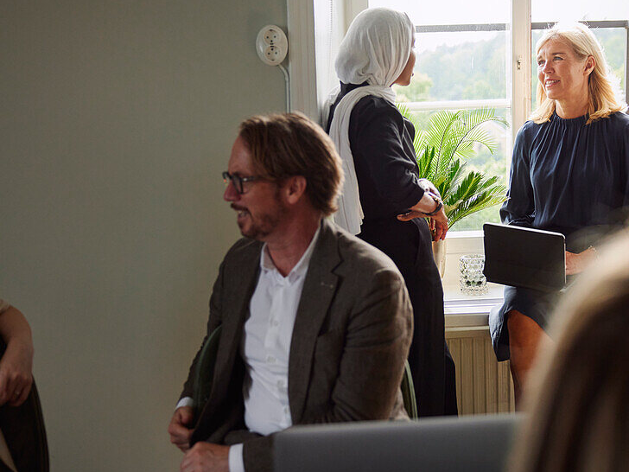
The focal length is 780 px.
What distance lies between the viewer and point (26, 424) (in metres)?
1.82

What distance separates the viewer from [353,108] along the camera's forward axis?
2536 mm

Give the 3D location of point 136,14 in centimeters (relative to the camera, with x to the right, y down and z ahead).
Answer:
(-56, -70, 251)

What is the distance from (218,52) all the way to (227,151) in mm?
316

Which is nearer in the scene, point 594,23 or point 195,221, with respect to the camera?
point 195,221

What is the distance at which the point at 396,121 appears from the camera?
8.38 feet

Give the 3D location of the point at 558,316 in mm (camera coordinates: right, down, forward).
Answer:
(128, 42, 406)

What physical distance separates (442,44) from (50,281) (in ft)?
6.04

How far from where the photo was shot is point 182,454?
262 cm

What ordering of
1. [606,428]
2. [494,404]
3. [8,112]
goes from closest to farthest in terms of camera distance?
[606,428], [8,112], [494,404]

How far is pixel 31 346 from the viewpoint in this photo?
189cm

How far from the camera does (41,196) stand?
2558mm

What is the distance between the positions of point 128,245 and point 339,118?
0.80 metres

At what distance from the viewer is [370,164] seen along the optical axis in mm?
2502

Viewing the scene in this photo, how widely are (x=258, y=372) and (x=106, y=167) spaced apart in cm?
112

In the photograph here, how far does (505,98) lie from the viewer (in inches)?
132

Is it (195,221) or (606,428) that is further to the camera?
(195,221)

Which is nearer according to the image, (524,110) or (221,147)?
(221,147)

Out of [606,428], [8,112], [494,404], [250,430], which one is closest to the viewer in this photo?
[606,428]

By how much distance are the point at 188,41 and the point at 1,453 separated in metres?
1.37

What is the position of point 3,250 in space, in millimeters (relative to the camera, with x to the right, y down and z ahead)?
(-1005, 47, 2571)

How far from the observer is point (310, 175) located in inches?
70.4

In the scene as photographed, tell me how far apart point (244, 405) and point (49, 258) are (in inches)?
44.1
